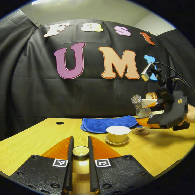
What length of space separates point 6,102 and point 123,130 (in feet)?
2.37

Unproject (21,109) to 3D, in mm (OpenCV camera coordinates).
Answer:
(-543, 99, 449)

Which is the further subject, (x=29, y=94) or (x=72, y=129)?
(x=29, y=94)

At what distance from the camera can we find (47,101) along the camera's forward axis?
22.33 inches

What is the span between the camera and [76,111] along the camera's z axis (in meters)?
0.61

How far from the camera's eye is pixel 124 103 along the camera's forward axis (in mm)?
662

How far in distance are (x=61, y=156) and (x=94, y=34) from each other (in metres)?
0.95

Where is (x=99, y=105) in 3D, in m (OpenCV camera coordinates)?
(0.014, 0.069, 0.635)

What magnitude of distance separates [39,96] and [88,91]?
38.0 centimetres

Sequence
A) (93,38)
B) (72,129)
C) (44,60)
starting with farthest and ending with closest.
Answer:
(93,38) → (44,60) → (72,129)

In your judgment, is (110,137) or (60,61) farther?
(60,61)

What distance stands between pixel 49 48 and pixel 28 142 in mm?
789

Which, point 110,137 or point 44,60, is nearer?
point 110,137

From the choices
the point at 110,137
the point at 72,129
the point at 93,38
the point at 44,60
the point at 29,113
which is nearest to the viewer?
the point at 110,137

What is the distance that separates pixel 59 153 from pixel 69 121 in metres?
0.50

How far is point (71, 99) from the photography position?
0.60 m

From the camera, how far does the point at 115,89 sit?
645 millimetres

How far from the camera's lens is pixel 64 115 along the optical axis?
1.961 feet

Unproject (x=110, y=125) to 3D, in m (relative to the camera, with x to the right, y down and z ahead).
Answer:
(0.065, 0.150, 0.402)

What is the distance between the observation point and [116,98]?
650 mm

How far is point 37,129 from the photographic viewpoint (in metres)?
0.32

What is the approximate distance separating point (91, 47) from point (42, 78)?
0.49m

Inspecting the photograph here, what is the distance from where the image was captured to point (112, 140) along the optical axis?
25.6 centimetres
